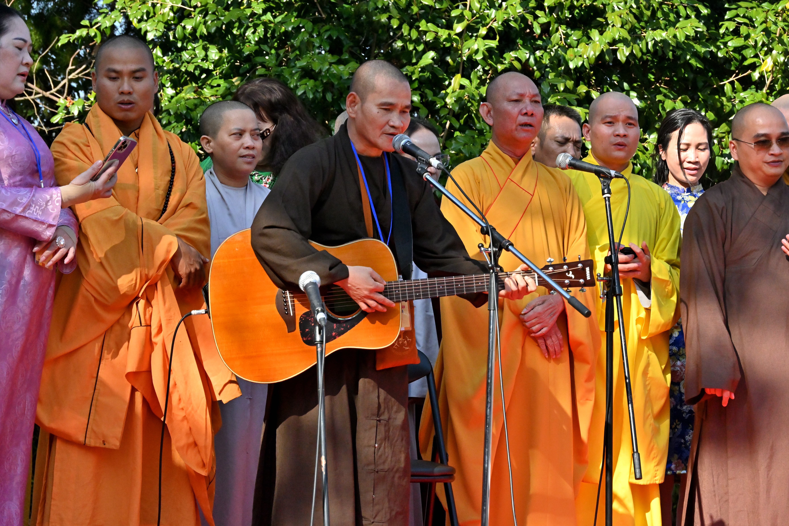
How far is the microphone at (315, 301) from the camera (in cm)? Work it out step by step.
Edges: (310, 270), (320, 326)
Actual size parallel to the image plane ≈ 18.3 cm
Size in the image = √((320 - 310)² + (326 - 270)²) = 57 px
Focal length ≈ 1750 px
Distance = focal length × actual size / size in the image = 1750 × 18.3 / 57 = 561.8 cm
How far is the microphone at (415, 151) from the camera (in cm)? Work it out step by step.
Edges: (392, 140), (444, 166)
Actual size parallel to the image plane ≈ 22.4 cm
Size in the image = √((444 - 392)² + (166 - 140)²) = 58 px
Distance = focal length × actual size / size in the image = 1750 × 22.4 / 58 = 675.9 cm
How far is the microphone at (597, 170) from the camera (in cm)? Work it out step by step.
Edges: (559, 154), (623, 177)
Actual size parallel to the image plane ≈ 29.7 cm
Size in the image = √((623 - 559)² + (177 - 154)²) = 68 px
Distance = focal length × actual size / size in the image = 1750 × 29.7 / 68 = 764.3 cm
